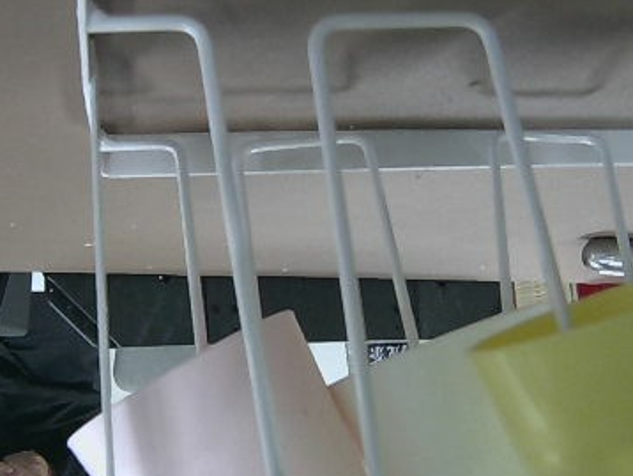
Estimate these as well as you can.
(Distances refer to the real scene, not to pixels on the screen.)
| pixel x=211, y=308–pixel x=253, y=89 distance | 327 mm |
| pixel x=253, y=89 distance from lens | 247 mm |
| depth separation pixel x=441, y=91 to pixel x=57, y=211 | 99 mm |
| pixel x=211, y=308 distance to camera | 556 mm |
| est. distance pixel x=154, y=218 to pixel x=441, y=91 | 178 mm |
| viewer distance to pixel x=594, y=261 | 540 mm |
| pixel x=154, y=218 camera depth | 392 mm |
